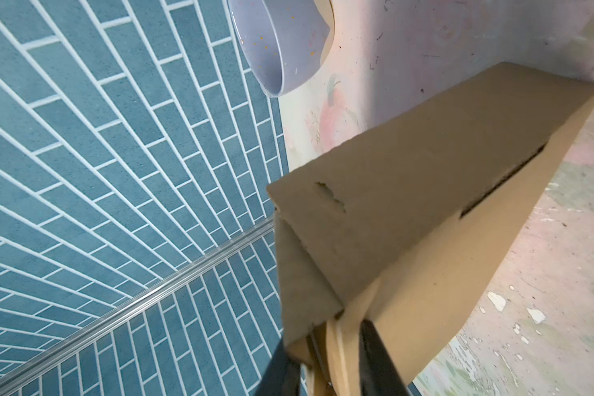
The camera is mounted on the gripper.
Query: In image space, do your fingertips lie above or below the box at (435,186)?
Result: below
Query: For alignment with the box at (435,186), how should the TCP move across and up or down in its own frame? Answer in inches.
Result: right 1.5 inches; up 1.6 inches
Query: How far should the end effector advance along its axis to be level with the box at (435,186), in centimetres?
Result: 2.2 centimetres
